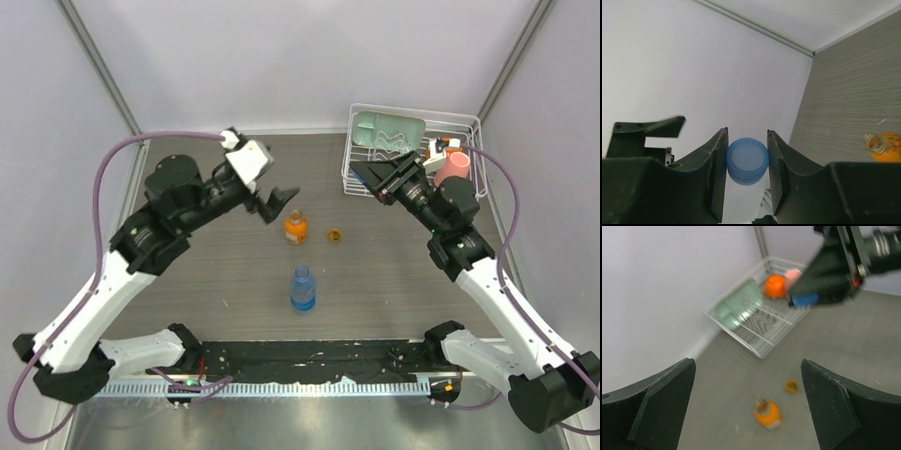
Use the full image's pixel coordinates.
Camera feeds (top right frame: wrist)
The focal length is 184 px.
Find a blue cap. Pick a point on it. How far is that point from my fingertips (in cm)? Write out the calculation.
Where the fingertips would meet: at (748, 133), depth ≈ 14.9 cm
Blue cap: at (747, 161), depth ≈ 12.7 cm
Ahead = object depth - fingertip depth = 12.7 - 14.9 = -2.2 cm
Right of the fingertips ≈ 0.0 cm
Down from the fingertips ≈ 1.6 cm
Distance = √(ahead² + right² + down²) = √((-2.2)² + 0.0² + 1.6²) = 2.7 cm
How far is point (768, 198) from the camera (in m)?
0.804
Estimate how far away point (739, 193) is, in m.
0.845
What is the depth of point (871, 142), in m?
0.333
